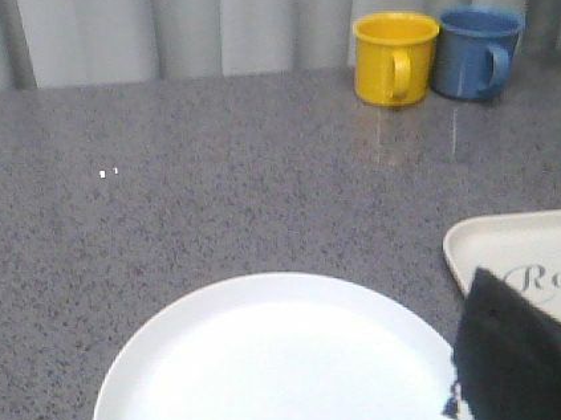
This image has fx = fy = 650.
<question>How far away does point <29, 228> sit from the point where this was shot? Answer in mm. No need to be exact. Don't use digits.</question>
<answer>Four hundred sixty-five millimetres.</answer>
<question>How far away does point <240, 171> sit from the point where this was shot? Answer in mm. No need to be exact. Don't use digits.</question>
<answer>Five hundred twenty-two millimetres.</answer>
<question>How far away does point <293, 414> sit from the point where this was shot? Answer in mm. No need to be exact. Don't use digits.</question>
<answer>Three hundred forty-one millimetres.</answer>
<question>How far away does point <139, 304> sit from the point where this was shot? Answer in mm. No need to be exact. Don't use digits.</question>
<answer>Four hundred four millimetres.</answer>
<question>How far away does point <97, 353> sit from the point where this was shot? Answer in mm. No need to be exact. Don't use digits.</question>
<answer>Three hundred seventy-four millimetres.</answer>
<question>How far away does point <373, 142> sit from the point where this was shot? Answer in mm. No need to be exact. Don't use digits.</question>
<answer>Five hundred fifty-seven millimetres.</answer>
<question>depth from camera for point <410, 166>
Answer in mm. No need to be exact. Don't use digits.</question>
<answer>Five hundred twenty-five millimetres.</answer>
